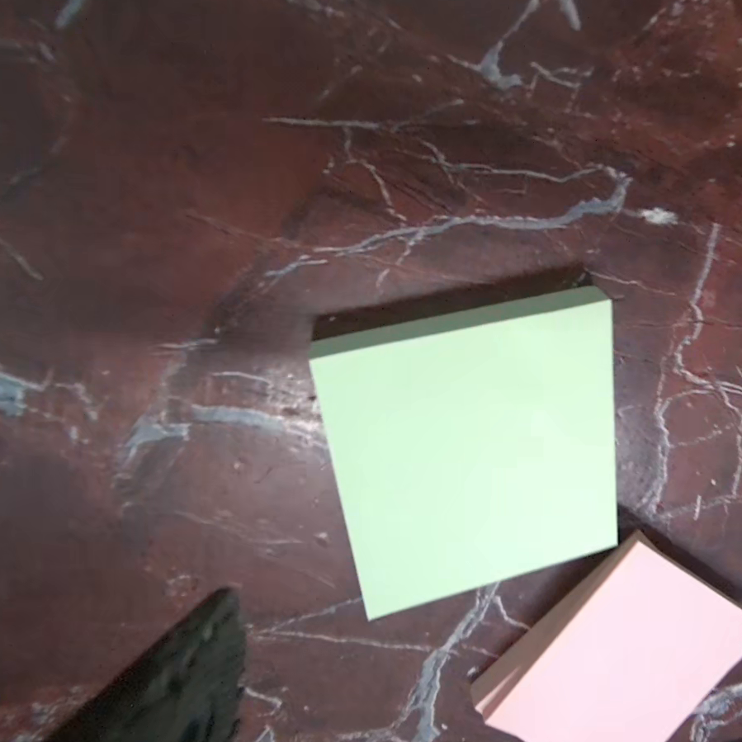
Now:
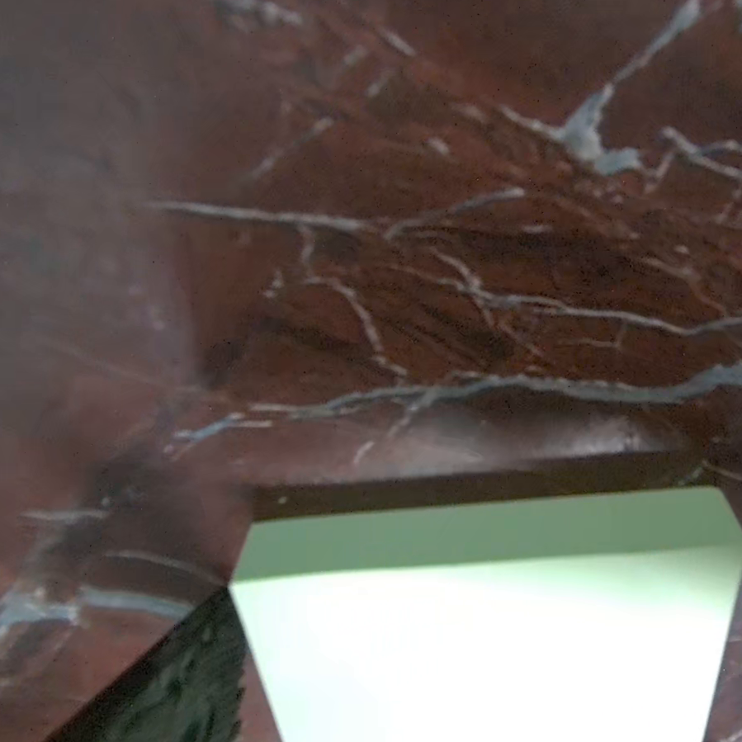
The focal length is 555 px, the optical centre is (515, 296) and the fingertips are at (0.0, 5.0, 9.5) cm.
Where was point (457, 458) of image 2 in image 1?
[439, 277]
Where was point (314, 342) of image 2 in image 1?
[352, 201]
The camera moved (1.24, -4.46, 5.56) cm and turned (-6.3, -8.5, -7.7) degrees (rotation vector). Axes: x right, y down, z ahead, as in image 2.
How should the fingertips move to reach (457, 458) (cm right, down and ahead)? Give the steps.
Same point in image 1: (439, 277)
Lens distortion: small
Corrected for the turn = (439, 277) rotated by (6.3, 8.5, 7.7) degrees = (529, 211)
Shift in y = 211 - 458 = -247 px
Pixels from centre = 211 - 296 = -85 px
Depth = (focal length * move down - pixels from centre * move ahead) / shift = (555 * (-4.46) - (-85) * 5.56) / (-247) = (-2475.3 - (-472.6)) / (-247) = -2002.7 / (-247) = 8.1 cm
Right of the camera ≈ -0.8 cm
Down from the camera ≈ 2.2 cm
Offset = (right, down, depth) - fingertips = (-0.8, 2.2, 8.1) - (0.0, 5.0, 9.5) = (-0.8, -2.8, -1.4) cm
Would closing now pinch that exact spot? no
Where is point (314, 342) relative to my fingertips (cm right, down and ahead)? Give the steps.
Same point in image 1: (352, 201)
Lens distortion: small
Corrected for the turn = (352, 201) rotated by (6.3, 8.5, 7.7) degrees = (453, 125)
Shift in y = 125 - 342 = -217 px
Pixels from centre = 125 - 296 = -171 px
Depth = (focal length * move down - pixels from centre * move ahead) / shift = (555 * (-4.46) - (-171) * 5.56) / (-217) = (-2475.3 - (-950.76)) / (-217) = -1524.54 / (-217) = 7.0 cm
Right of the camera = (x - centre x) * depth / focal length = (314 - 515) * 7.0 / 555 = -2.5 cm
Down from the camera = (y - centre y) * depth / focal length = (342 - 296) * 7.0 / 555 = 0.6 cm
Offset = (right, down, depth) - fingertips = (-2.5, 0.6, 7.0) - (0.0, 5.0, 9.5) = (-2.5, -4.4, -2.5) cm
Would closing now pinch that exact spot? no
